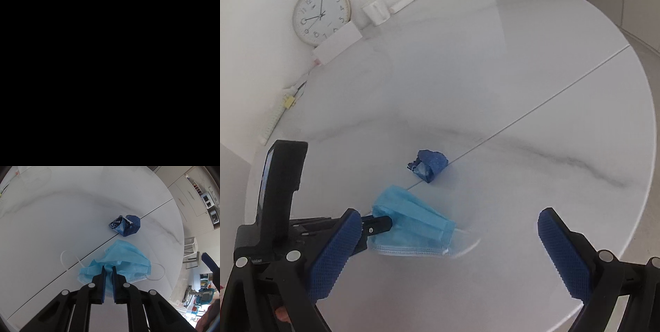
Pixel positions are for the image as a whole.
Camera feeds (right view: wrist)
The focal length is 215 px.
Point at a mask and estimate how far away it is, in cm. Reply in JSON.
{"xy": [414, 220], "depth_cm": 22.9}
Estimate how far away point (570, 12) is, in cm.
35.7
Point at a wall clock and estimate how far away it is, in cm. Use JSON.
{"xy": [321, 15], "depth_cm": 59.9}
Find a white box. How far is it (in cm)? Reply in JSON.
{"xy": [338, 41], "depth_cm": 65.4}
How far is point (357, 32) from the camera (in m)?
0.660
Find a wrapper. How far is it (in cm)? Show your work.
Pixel: (428, 164)
Opposite edges: (417, 177), (438, 151)
Span in the image = √((438 - 417)² + (177 - 151)²) = 33 px
Real span ≈ 4.1 cm
Distance = focal length × real span / span in the image = 215 × 4.1 / 33 = 26.7 cm
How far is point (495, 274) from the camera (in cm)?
19.0
